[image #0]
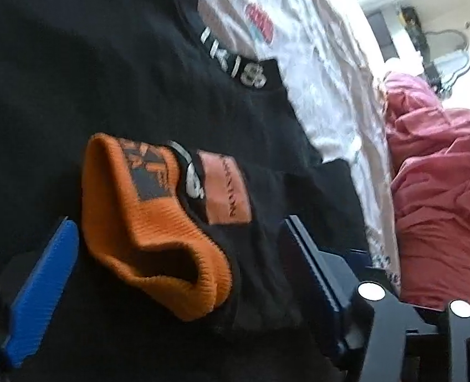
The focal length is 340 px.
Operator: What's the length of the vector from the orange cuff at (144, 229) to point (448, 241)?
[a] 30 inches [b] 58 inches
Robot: a
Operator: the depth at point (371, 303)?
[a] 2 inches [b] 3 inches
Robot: b
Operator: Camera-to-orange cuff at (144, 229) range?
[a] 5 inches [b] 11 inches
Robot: a
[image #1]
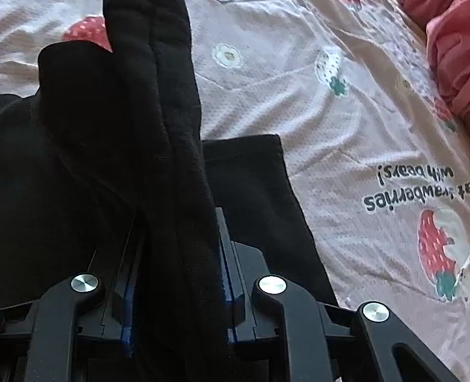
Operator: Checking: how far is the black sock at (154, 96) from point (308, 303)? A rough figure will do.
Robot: 3 inches
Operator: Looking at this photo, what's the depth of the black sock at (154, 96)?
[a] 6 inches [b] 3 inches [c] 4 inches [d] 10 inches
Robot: c
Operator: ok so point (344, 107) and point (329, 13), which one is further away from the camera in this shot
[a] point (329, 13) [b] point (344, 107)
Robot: a
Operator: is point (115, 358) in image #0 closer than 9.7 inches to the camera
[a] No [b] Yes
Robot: b
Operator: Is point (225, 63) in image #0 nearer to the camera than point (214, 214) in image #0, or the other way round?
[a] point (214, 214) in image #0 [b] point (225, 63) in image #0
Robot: a
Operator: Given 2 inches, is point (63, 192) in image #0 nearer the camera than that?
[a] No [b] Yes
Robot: a
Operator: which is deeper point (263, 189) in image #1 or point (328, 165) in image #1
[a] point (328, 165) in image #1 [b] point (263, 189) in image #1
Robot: a
